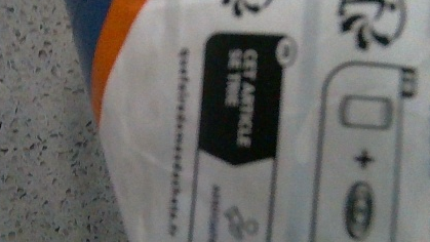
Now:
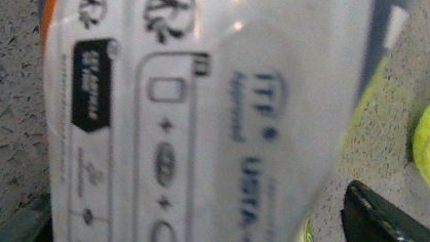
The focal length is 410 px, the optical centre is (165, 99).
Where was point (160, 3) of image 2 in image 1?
moved
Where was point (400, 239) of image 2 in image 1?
on the gripper
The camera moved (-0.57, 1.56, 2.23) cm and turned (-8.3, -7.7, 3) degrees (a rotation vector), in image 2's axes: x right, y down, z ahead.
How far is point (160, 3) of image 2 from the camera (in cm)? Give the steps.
Same point in image 1: it moved, so can't triangulate
Estimated depth: about 6.0 cm
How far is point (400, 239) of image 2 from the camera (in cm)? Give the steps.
Same point in image 1: it moves with the camera, so can't triangulate
Estimated depth: about 7.7 cm
